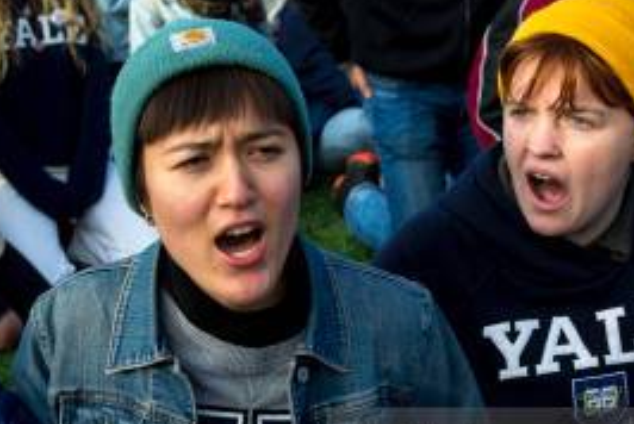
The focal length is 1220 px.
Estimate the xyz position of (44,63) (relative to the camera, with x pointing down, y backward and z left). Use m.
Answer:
(-0.62, -5.07, 1.14)

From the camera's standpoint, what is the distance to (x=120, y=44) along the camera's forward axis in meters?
7.65

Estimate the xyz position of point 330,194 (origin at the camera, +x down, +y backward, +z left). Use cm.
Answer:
(-10, -672, -7)

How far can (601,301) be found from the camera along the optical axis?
8.35 feet

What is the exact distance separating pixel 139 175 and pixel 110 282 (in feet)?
0.69

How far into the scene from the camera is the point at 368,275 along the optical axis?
2281 mm

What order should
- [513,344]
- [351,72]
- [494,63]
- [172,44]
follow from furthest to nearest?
[351,72]
[494,63]
[513,344]
[172,44]

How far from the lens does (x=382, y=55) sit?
463 cm

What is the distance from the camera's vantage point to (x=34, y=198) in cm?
507

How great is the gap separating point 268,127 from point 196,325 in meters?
0.37

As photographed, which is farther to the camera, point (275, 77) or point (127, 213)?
point (127, 213)

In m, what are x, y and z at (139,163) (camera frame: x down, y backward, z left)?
(-0.09, -2.15, 0.31)

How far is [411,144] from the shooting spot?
15.3 ft

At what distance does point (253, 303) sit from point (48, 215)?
3.18m

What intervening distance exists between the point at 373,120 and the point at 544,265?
229cm

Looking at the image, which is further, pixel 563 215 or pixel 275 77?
pixel 563 215

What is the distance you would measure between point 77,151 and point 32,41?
1.62 feet

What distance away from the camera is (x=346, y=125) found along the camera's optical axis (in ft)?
22.7

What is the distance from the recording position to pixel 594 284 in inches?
100.0

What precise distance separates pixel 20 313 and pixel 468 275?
2856 millimetres

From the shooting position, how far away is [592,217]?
2548 millimetres

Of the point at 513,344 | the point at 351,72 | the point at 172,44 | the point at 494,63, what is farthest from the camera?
the point at 351,72

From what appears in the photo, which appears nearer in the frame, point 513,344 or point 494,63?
point 513,344
